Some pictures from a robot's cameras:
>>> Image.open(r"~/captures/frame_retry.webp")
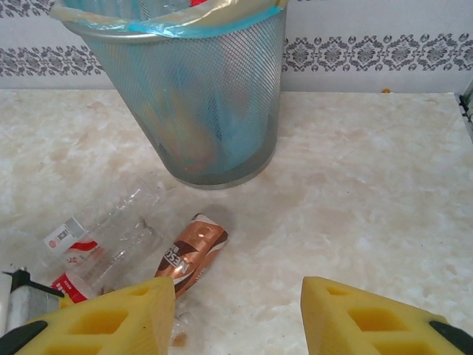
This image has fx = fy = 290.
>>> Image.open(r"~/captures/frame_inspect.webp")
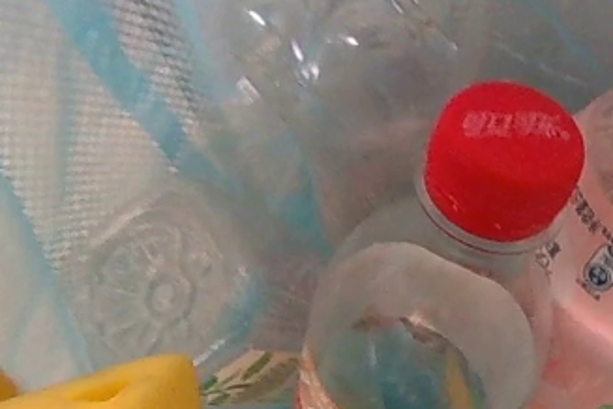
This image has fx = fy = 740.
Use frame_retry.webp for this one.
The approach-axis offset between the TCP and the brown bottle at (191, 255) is 0.219 m.
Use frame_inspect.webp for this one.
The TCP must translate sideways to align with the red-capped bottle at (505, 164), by 0.017 m right.
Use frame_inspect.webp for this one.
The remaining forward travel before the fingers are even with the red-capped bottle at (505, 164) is 0.052 m.
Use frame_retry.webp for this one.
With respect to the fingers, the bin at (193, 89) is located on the left.
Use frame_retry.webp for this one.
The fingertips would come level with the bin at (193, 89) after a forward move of 0.248 m.
